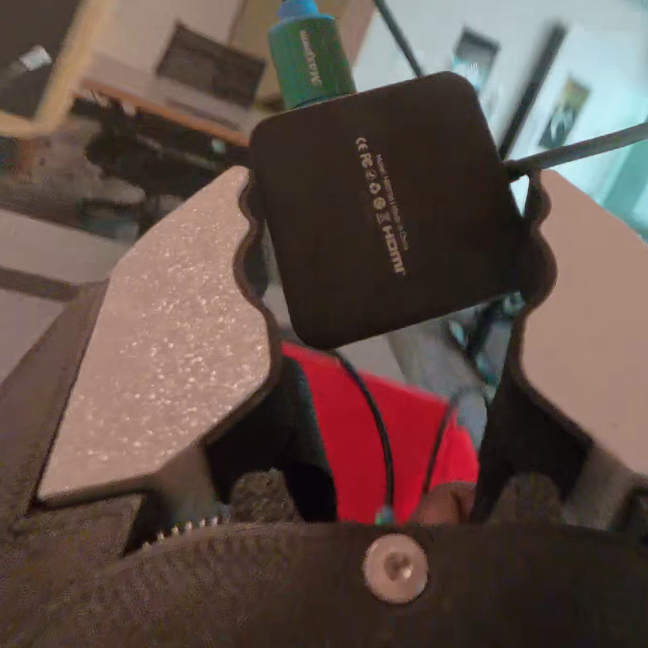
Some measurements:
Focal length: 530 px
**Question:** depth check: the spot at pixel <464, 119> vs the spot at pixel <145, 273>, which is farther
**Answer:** the spot at pixel <464, 119>

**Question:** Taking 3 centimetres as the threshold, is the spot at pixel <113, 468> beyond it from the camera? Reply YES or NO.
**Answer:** YES

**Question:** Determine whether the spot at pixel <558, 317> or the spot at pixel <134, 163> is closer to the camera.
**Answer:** the spot at pixel <558, 317>

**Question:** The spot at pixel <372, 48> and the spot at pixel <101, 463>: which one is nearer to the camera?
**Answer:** the spot at pixel <101, 463>

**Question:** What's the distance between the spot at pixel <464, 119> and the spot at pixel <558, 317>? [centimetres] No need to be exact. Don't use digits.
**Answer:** seven centimetres

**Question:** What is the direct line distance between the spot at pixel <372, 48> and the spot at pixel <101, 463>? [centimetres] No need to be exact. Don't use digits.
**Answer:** four hundred ninety-eight centimetres

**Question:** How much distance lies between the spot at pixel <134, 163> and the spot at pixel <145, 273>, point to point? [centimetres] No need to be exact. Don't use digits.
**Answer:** one hundred ninety-five centimetres

